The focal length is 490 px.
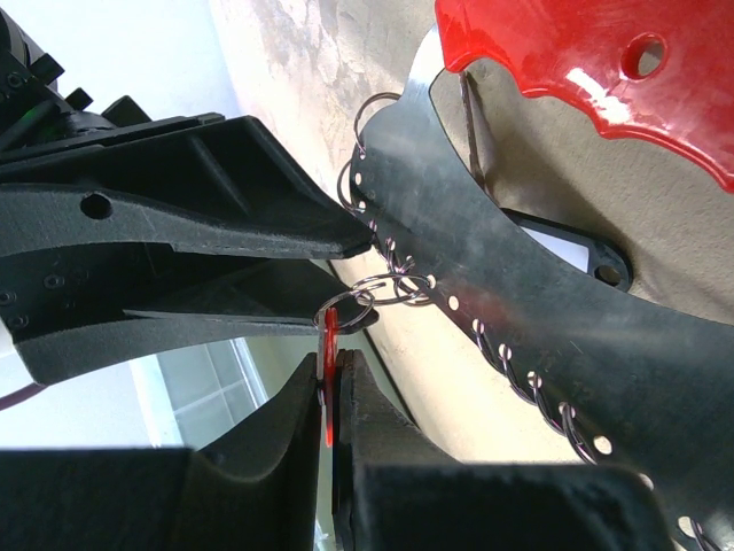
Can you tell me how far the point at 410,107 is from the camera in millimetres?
144

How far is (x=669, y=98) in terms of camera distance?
8.6 centimetres

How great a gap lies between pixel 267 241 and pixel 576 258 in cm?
8.7

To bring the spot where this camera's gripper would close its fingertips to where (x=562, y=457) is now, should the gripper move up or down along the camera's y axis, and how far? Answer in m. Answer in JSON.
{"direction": "down", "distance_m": 0.051}

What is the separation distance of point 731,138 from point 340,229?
0.091 metres

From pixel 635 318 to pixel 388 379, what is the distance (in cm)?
36.2

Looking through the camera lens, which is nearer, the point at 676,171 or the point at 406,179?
the point at 676,171

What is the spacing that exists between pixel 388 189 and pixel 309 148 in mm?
278

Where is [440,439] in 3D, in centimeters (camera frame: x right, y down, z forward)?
(5.6, 12.5, 37.6)

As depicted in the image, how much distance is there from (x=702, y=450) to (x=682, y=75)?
2.69 inches

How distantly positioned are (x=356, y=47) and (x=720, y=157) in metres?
0.193

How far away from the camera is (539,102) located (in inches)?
5.42

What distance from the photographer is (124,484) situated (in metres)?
0.032

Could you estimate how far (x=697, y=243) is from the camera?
0.108m

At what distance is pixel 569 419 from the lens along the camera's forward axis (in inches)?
4.36

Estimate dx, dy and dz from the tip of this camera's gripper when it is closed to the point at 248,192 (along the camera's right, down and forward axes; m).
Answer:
(-0.030, -0.053, 0.012)

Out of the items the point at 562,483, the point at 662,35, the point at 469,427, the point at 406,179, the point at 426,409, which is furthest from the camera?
the point at 426,409

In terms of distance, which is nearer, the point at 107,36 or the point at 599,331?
the point at 599,331

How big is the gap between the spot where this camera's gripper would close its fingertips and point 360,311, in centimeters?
1.6

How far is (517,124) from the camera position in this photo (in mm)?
150

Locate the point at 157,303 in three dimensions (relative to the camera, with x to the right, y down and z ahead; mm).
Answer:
(-71, 10, 166)

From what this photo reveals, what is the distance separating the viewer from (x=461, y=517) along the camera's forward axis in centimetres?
3.1

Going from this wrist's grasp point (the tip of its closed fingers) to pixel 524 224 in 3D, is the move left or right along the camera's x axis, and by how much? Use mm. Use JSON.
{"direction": "right", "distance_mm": 58}

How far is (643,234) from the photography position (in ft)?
0.396

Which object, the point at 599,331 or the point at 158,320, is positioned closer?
the point at 599,331

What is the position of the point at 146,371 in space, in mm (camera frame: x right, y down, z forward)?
(-203, 88, 449)

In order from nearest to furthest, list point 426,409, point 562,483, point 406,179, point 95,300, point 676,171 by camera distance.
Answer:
point 562,483, point 676,171, point 406,179, point 95,300, point 426,409
